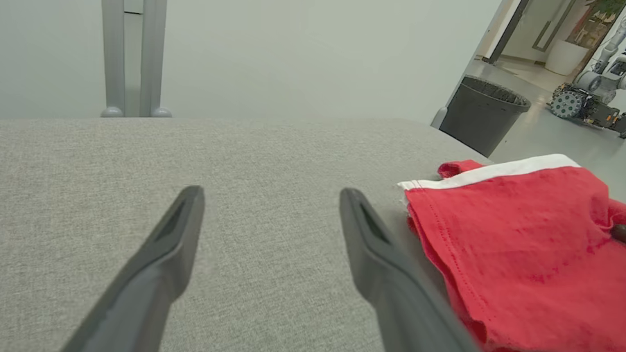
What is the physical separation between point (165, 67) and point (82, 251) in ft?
1.65

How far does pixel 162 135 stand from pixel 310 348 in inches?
9.63

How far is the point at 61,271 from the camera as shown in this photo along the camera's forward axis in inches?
6.49

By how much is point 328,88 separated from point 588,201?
65.2 cm

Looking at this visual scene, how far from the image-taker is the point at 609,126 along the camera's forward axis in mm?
2938

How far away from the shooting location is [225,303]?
0.612 ft

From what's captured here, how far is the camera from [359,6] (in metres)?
0.76

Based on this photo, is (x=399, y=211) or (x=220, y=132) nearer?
(x=399, y=211)

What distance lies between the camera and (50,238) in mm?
179

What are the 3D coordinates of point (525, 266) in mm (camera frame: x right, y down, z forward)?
(143, 62, 247)

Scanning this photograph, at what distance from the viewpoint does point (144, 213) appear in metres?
0.22

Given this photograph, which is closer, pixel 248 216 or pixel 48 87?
pixel 248 216

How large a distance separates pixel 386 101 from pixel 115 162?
33.68 inches

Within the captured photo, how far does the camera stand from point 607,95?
2802 millimetres

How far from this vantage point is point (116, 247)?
189 millimetres

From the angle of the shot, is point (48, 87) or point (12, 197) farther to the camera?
point (48, 87)

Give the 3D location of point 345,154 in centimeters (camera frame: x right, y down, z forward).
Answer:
(3.6, -2.5, 39.6)

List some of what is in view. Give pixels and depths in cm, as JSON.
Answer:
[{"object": "black bin", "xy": [482, 113], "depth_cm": 125.1}]
